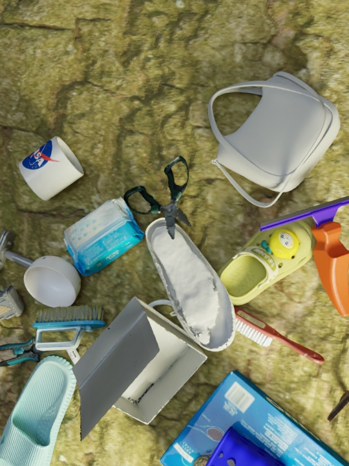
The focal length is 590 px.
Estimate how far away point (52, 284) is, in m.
1.081
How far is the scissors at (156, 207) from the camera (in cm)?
105.2
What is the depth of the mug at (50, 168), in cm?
115.7
